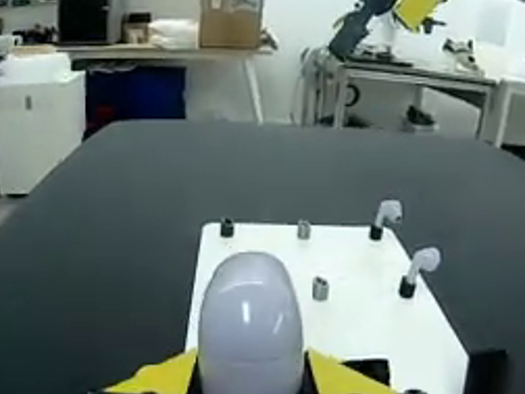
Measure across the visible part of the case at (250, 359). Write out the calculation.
Physical span: about 2.4 cm
Edges: (198, 359), (303, 359)
Span in pixels = 303 - 198 = 105 px
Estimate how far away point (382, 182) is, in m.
0.497
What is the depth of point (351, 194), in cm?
45.4
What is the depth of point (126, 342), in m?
0.234
